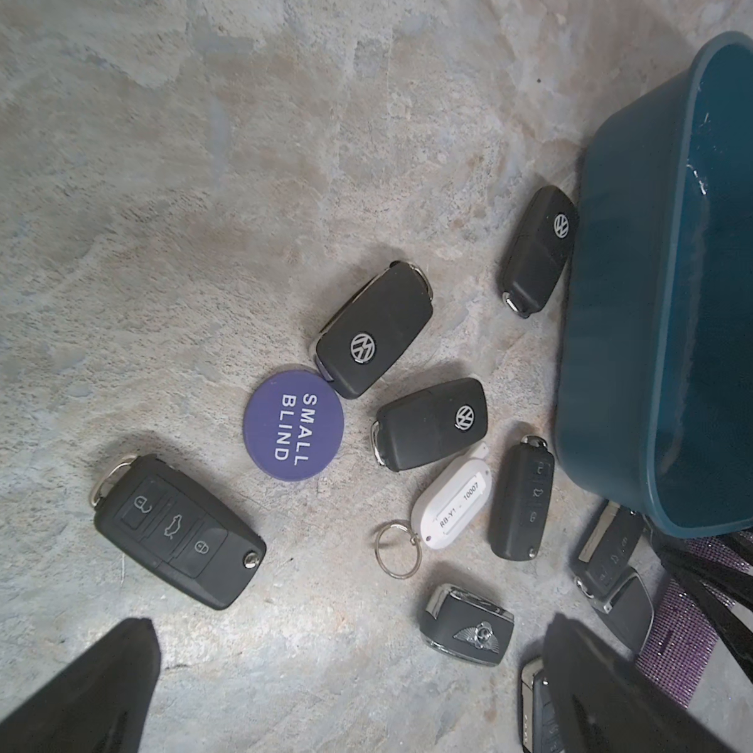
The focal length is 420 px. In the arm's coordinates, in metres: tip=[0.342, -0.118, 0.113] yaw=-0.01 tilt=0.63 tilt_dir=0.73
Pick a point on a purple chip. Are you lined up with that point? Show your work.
Purple chip: at (295, 409)
Going straight down, the gripper lands at: (244, 504)
Error right in the picture ≈ 0.022 m
Error up in the picture ≈ 0.038 m
Picture right, in the arm's axes = (cos(yaw), sin(yaw)) = (cos(-0.01), sin(-0.01)) = (1.000, -0.010)
Picture up, in the arm's axes = (-sin(yaw), cos(yaw)) = (0.010, 1.000)
Move = error right × picture right + error up × picture up = 0.022 × (1.000, -0.010) + 0.038 × (0.010, 1.000) = (0.022, 0.038) m
New position = tip + move = (0.342, -0.118) + (0.022, 0.038) = (0.364, -0.080) m
Length of the move = √(0.022² + 0.038²) = 0.044 m
Lined up (within 0.02 m)? 0.044 ≥ 0.02, so no
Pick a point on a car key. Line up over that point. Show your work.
Car key: at (165, 521)
Going straight down, the gripper lands at: (244, 504)
Error right in the picture ≈ -0.033 m
Error up in the picture ≈ 0.004 m
Picture right, in the arm's axes = (cos(yaw), sin(yaw)) = (cos(-0.01), sin(-0.01)) = (1.000, -0.010)
Picture up, in the arm's axes = (-sin(yaw), cos(yaw)) = (0.010, 1.000)
Move = error right × picture right + error up × picture up = -0.033 × (1.000, -0.010) + 0.004 × (0.010, 1.000) = (-0.033, 0.004) m
New position = tip + move = (0.342, -0.118) + (-0.033, 0.004) = (0.309, -0.114) m
Length of the move = √((-0.033)² + 0.004²) = 0.033 m
Lined up before the move (within 0.02 m)? 0.033 ≥ 0.02, so no
